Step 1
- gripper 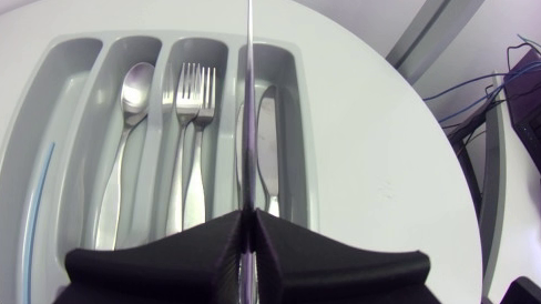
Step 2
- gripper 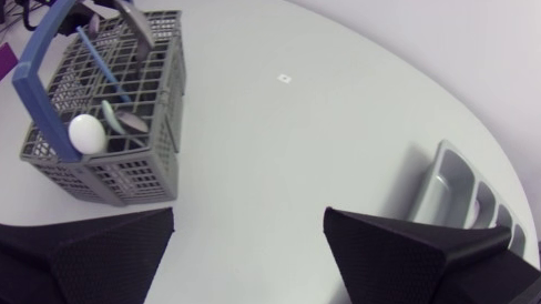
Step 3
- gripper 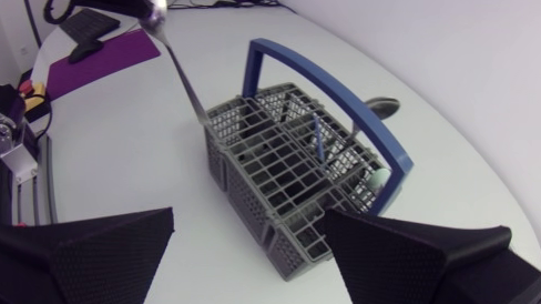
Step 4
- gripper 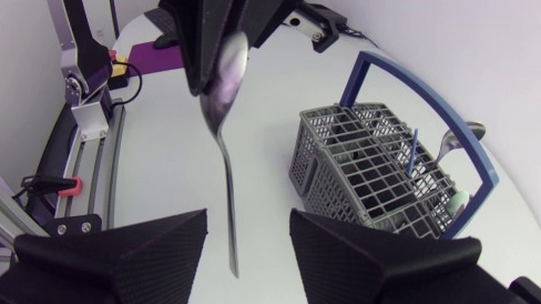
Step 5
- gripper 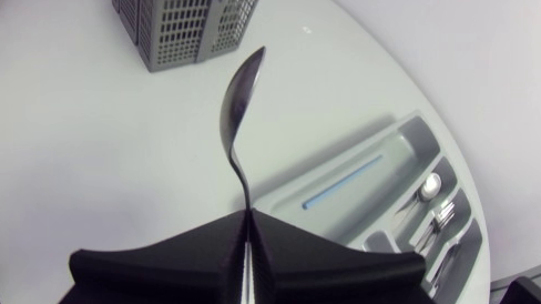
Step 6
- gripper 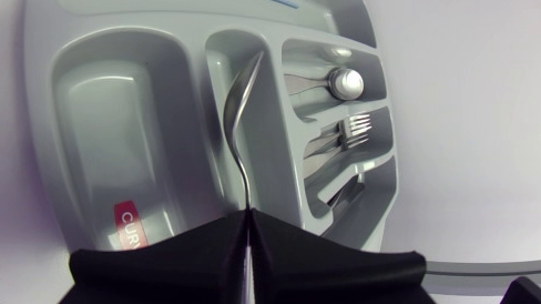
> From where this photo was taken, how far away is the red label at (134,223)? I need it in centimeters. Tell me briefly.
It's roughly 11.0 cm from the lens.
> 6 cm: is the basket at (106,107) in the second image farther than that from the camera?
Yes
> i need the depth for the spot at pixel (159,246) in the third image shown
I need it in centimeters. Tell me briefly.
Roughly 8.6 cm from the viewpoint.
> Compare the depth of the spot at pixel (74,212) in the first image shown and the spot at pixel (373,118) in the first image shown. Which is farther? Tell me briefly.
The spot at pixel (373,118) in the first image shown.
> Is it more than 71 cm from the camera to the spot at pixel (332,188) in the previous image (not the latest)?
No
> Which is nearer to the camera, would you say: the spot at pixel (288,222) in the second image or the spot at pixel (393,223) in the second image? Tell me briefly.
The spot at pixel (393,223) in the second image, I think.
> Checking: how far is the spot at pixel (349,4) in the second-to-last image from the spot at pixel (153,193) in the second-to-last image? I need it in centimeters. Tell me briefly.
Estimated: 72.7 cm.
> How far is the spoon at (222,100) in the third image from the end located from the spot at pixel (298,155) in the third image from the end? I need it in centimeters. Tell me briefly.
The distance is about 26.4 cm.
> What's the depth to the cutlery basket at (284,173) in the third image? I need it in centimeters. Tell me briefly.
Roughly 25.7 cm.
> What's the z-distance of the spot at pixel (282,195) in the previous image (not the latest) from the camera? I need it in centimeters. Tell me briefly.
Its depth is about 23.1 cm.
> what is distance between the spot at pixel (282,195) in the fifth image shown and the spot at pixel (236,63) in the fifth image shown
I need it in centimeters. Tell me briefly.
It's about 21.1 cm.
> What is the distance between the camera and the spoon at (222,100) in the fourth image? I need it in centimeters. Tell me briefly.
About 9.0 cm.
